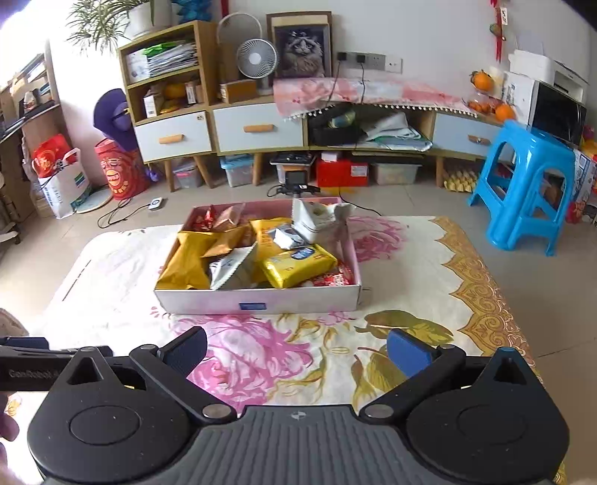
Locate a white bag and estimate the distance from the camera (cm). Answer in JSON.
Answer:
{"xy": [317, 218], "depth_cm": 35.0}

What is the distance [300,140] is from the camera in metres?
1.073

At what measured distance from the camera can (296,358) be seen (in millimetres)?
293

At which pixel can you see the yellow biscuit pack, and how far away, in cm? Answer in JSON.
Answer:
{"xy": [299, 263], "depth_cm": 32.3}

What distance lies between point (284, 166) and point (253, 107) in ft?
0.998

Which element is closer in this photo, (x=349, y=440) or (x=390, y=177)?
(x=349, y=440)

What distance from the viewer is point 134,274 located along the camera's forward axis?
1.336 feet

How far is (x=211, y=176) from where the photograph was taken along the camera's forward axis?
1.272 metres

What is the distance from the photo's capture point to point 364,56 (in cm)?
99.9

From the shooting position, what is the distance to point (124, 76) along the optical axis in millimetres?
825

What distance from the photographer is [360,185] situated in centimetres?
120.8

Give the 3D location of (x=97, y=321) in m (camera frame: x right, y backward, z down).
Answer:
(-0.310, -0.336, 0.089)

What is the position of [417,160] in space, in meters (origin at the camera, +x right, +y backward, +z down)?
(0.532, -1.121, -0.469)

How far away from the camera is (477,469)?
0.104 ft

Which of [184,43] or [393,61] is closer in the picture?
[184,43]

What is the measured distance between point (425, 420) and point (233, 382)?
260mm

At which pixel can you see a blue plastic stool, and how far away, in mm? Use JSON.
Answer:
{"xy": [530, 187], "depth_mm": 711}

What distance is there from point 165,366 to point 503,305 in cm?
41.7

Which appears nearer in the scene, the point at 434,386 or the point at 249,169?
the point at 434,386

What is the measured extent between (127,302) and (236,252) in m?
0.201
